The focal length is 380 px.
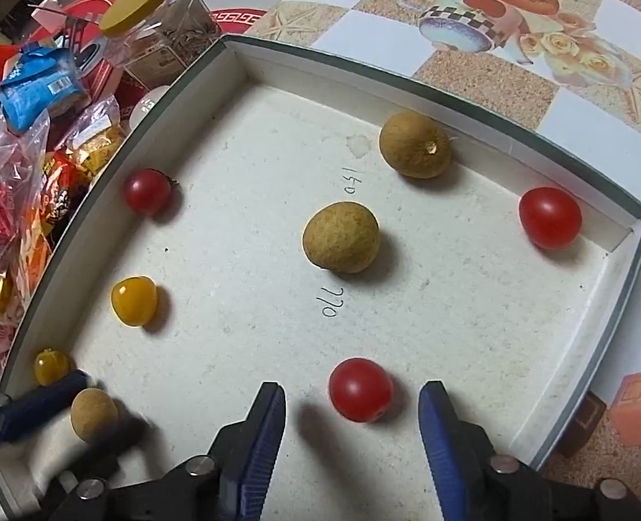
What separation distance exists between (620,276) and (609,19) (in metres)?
0.191

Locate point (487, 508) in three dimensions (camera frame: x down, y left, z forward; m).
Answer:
(0.051, -0.034, 0.061)

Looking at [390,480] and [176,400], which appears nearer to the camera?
[390,480]

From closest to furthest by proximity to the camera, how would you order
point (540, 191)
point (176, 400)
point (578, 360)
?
point (578, 360), point (540, 191), point (176, 400)

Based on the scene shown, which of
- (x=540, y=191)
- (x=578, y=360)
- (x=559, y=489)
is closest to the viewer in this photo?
(x=559, y=489)

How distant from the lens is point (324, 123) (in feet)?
0.560

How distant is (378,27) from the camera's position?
0.624 ft

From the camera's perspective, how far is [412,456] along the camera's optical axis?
117 millimetres

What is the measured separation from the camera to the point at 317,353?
13.7 centimetres

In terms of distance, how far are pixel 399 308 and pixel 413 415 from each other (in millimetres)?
38

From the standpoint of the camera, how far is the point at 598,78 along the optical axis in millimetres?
144

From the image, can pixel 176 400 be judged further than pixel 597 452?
Yes

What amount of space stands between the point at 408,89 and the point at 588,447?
5.95 inches

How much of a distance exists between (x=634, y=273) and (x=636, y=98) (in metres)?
0.123

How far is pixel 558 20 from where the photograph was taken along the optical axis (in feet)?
0.529

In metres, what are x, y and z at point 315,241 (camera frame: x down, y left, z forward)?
(-0.006, 0.002, 0.129)

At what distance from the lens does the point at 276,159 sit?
0.171m

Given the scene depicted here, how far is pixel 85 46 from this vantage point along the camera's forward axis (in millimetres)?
551

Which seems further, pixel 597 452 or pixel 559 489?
pixel 597 452

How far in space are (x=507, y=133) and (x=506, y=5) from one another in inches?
5.30

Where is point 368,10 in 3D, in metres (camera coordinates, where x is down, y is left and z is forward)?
(-0.155, -0.026, 0.198)

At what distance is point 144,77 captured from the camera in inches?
16.63

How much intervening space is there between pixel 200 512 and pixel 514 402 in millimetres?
106
